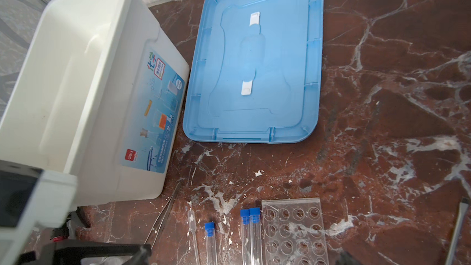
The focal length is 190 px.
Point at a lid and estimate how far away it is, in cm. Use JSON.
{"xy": [253, 93], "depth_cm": 33.4}
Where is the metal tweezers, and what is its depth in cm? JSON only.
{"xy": [163, 215], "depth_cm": 35.5}
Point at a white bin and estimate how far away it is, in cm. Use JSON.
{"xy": [88, 122], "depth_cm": 21.6}
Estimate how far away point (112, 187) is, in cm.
26.5
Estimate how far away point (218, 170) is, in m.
0.334
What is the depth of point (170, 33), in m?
0.464
